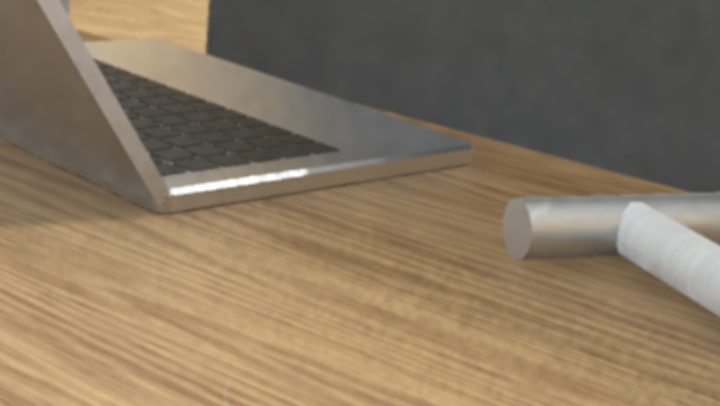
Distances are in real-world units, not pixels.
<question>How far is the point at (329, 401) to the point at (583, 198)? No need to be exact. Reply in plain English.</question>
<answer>The distance is about 8 in.</answer>
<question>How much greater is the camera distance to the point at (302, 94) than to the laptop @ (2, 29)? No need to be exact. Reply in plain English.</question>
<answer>Looks like 9 in.</answer>
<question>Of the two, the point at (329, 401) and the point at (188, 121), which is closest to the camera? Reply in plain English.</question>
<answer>I'd say the point at (329, 401).</answer>
